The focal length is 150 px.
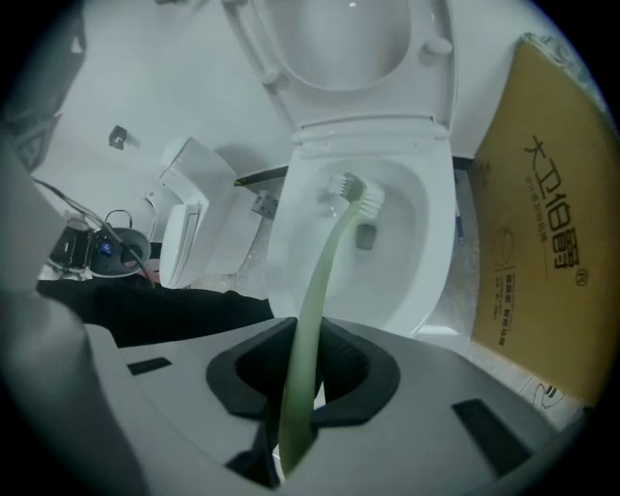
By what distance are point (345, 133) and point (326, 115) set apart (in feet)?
0.201

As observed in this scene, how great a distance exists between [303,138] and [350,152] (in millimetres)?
140

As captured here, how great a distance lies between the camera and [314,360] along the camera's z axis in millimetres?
83

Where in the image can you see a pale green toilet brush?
(357,197)

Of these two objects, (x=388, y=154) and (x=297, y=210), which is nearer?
(x=388, y=154)

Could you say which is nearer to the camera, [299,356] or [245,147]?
[299,356]

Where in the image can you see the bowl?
[441, 228]

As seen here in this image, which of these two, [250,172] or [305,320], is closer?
[305,320]

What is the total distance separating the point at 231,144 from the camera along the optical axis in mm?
683

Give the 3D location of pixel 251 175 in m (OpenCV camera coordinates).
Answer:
(-0.402, -0.480, 0.931)

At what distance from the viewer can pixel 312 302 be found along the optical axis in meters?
0.103

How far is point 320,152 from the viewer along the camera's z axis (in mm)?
348

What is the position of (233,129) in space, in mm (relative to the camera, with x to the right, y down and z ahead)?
(-382, -587, 582)

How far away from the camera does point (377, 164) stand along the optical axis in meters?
0.295

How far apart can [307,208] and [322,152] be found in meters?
0.155

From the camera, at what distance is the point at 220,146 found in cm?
69.6

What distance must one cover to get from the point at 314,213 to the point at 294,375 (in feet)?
1.150

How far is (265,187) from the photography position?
97.9cm

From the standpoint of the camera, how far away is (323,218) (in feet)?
1.266
